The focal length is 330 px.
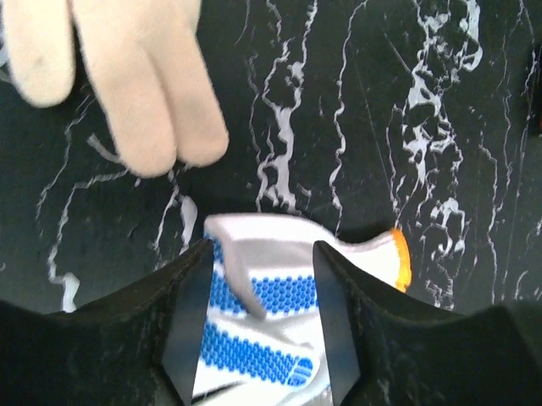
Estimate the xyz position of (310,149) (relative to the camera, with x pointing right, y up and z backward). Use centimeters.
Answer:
(2.8, 3.5, -20.5)

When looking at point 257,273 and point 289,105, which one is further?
point 289,105

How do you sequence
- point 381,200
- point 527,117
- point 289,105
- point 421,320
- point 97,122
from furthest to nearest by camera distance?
point 527,117
point 381,200
point 289,105
point 97,122
point 421,320

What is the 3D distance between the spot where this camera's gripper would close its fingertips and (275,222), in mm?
46

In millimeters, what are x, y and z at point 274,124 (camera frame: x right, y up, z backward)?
(6, 48, -198)

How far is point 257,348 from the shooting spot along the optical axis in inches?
7.26

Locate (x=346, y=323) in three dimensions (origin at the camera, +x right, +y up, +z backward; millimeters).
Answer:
(24, -34, -97)

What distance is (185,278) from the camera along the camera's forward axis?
0.348 feet

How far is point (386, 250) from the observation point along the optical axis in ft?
0.686

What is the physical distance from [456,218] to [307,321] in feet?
0.445

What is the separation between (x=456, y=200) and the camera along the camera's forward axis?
0.780 feet

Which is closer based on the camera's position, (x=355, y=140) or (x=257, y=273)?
(x=257, y=273)

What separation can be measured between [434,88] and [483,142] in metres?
0.057

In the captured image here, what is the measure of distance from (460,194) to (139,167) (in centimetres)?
21.8

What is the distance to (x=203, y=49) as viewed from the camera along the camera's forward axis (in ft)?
0.604

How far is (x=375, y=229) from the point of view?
8.70 inches

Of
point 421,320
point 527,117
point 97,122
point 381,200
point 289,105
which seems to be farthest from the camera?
point 527,117

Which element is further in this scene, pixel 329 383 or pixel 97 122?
pixel 329 383

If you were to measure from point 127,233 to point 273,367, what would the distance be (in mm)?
113

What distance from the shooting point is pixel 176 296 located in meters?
0.098

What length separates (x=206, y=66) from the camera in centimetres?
18.5

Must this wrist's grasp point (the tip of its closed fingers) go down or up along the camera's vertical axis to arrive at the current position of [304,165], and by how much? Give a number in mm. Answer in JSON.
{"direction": "up", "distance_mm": 44}

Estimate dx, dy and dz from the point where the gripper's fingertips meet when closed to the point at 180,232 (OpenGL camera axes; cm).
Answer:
(-4.6, 0.4, -3.8)

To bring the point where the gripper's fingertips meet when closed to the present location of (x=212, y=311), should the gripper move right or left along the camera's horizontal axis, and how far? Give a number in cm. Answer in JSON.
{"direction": "left", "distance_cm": 2.7}

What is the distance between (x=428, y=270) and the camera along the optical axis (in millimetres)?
235

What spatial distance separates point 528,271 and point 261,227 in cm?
22.9

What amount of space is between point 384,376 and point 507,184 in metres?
0.250
